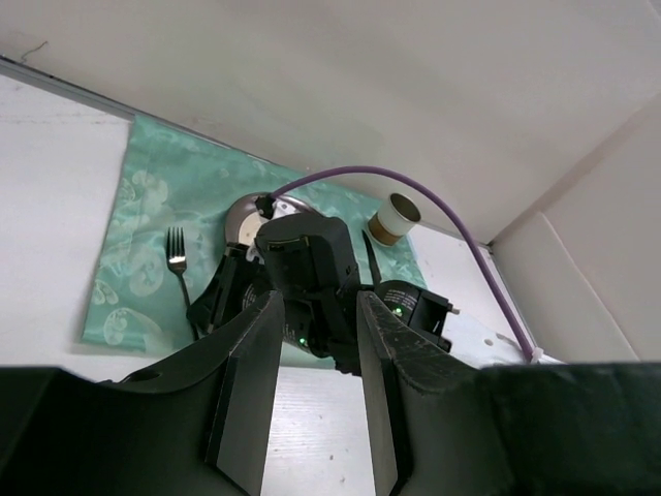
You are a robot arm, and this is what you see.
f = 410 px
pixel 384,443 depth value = 78 millimeters.
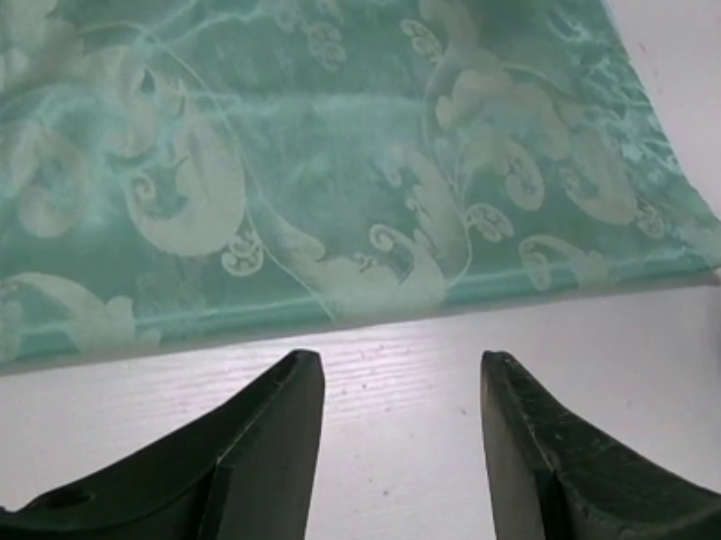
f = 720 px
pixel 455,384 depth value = 445 millimeters.
